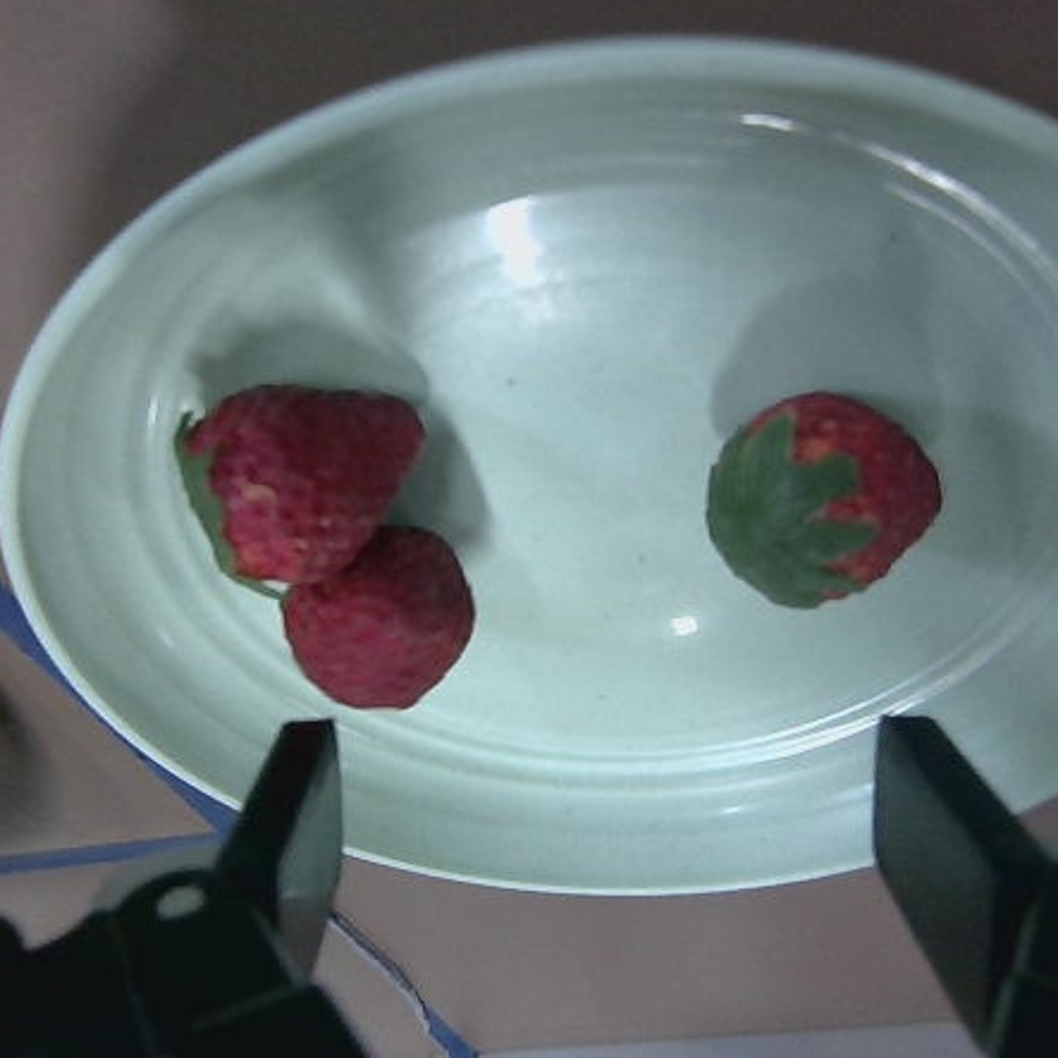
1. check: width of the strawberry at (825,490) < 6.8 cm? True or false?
true
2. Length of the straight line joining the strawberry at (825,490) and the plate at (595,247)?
4.6 cm
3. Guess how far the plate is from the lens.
15.1 cm
